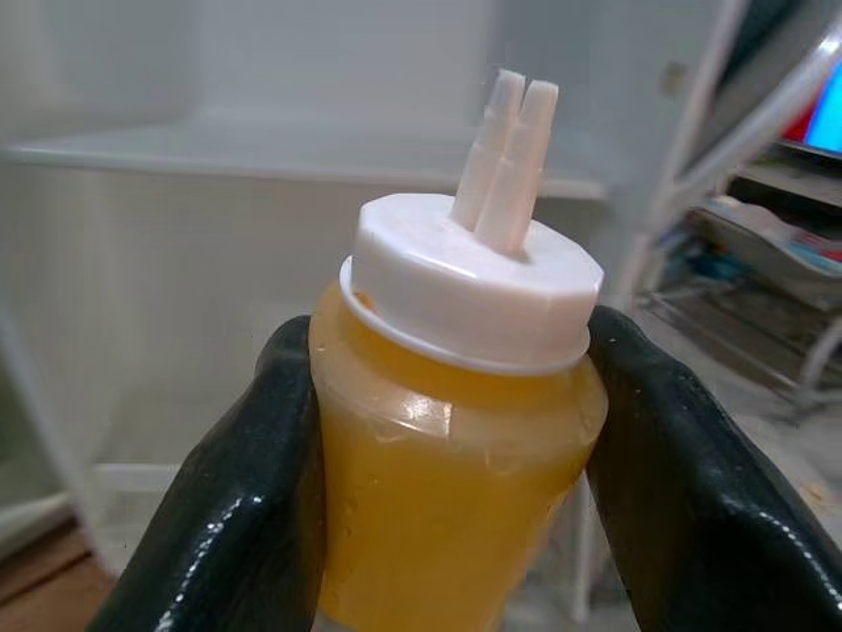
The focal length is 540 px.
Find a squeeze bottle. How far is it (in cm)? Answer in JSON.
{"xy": [463, 404], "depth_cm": 6.3}
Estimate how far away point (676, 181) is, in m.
0.259
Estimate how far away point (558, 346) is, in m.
0.065
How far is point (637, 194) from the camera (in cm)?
27.2
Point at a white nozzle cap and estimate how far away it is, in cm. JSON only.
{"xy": [495, 299], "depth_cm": 5.8}
